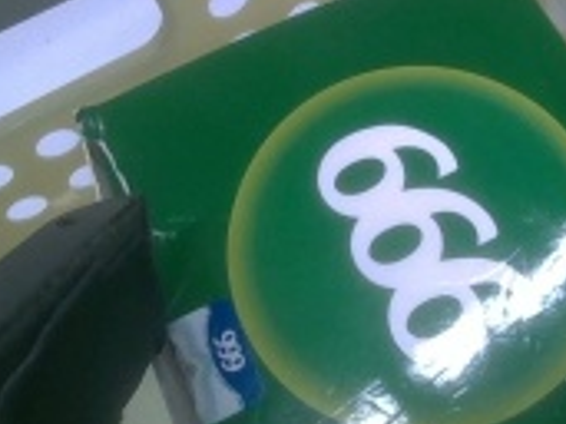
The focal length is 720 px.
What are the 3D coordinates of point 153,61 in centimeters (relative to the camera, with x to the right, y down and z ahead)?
(-2.6, -3.2, 15.6)

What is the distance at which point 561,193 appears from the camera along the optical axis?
9.8 centimetres

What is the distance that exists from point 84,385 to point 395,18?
0.073 meters

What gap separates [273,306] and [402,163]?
2.7 centimetres

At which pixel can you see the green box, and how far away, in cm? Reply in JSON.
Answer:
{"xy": [435, 283], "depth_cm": 9.5}

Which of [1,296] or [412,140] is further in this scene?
[412,140]

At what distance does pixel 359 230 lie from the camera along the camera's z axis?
100 millimetres

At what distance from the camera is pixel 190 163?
0.359 ft

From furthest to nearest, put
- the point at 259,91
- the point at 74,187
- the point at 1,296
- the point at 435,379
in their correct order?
the point at 74,187
the point at 259,91
the point at 435,379
the point at 1,296

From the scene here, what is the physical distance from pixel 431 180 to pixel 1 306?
5.8 cm

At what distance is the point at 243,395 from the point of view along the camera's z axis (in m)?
0.096

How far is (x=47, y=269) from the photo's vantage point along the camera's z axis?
0.244 feet

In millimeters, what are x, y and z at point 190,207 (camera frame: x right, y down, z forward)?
(-13, -1, 107)

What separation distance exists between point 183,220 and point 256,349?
22 millimetres

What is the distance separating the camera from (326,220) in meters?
0.101

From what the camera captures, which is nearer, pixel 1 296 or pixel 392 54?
pixel 1 296

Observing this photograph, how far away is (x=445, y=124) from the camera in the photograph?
10.5cm

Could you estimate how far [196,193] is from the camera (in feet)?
0.352
